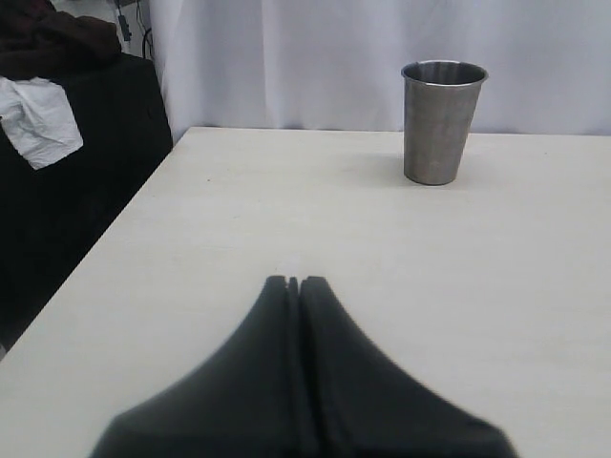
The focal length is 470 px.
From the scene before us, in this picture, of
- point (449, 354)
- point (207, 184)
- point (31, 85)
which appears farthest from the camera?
point (207, 184)

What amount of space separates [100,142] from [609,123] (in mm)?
650

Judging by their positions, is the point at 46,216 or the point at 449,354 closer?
the point at 449,354

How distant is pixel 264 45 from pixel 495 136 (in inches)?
13.34

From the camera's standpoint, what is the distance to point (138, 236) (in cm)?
46.7

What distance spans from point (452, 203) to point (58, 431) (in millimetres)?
407

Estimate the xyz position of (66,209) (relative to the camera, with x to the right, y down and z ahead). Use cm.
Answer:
(-24.2, 0.2, 48.4)

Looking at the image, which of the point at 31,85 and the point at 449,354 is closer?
the point at 449,354

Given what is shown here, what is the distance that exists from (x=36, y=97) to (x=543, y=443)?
484mm

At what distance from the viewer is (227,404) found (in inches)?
2.42

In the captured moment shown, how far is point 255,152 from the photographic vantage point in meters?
0.630

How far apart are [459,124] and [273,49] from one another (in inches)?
10.55

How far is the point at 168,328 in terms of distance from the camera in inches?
14.18

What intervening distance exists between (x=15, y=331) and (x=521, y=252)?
0.472 m

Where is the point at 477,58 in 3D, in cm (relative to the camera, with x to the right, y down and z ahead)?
(22.3, -19.1, 60.6)

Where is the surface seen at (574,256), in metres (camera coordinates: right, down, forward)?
(0.246, 0.044, 0.431)

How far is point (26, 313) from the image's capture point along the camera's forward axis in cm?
45.0

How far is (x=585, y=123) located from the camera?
646 mm

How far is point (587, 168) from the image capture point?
0.573 metres

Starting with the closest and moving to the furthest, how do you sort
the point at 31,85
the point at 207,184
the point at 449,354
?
the point at 449,354, the point at 31,85, the point at 207,184

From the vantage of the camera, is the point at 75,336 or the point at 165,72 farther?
the point at 165,72

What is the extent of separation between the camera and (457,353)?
33.8cm

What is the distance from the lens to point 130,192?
1.846 ft
